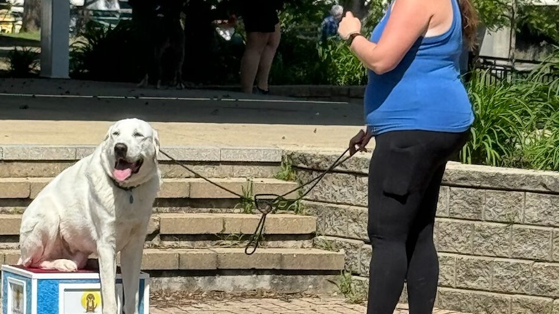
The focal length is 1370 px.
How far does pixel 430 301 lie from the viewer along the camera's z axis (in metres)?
6.17

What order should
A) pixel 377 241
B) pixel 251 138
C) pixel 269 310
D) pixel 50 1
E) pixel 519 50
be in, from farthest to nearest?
pixel 519 50
pixel 50 1
pixel 251 138
pixel 269 310
pixel 377 241

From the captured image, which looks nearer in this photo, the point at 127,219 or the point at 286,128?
the point at 127,219

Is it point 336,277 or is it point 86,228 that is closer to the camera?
point 86,228

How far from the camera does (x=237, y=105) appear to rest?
12752mm

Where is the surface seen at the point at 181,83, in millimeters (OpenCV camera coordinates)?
(-1098, -820, 15302)

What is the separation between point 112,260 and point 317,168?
2094 mm

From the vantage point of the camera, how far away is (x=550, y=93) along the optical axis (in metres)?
8.63

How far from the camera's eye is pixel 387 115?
584cm

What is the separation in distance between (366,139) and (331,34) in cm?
2505

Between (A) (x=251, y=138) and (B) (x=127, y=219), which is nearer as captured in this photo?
(B) (x=127, y=219)

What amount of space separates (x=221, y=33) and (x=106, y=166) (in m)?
16.6

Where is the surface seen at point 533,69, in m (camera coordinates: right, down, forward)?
(1.73, -0.60, 9.41)

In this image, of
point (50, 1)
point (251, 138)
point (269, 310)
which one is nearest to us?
point (269, 310)

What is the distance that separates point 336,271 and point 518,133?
4.46 feet

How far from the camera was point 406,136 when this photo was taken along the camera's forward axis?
5776 millimetres

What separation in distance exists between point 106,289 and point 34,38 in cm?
1440

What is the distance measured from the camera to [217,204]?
27.0 feet

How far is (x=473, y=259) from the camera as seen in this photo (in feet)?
25.4

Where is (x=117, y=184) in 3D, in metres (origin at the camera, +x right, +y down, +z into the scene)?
(-0.76, 0.13, 6.41)

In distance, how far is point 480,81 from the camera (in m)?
8.76

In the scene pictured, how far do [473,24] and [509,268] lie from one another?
2.04m

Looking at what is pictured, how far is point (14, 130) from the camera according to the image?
9.66 metres
